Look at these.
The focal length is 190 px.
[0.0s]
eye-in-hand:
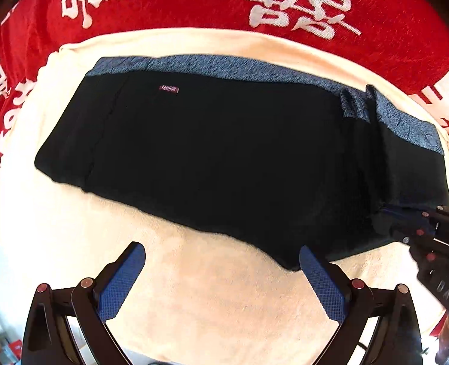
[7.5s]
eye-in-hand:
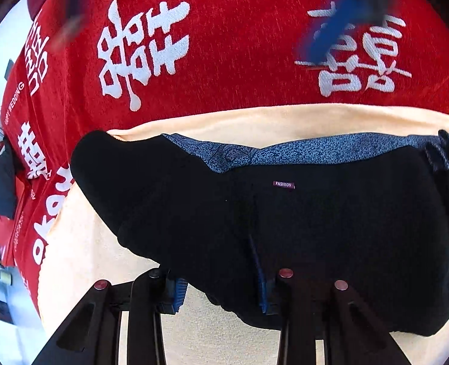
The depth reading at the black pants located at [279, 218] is 16 cm.
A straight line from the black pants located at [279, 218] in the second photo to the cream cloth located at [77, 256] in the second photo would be 32 cm long.
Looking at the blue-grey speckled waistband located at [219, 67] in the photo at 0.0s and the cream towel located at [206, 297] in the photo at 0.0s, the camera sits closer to the cream towel.
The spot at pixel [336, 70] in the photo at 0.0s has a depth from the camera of 20 cm.
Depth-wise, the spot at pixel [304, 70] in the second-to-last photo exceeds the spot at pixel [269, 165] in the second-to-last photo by 3 cm.
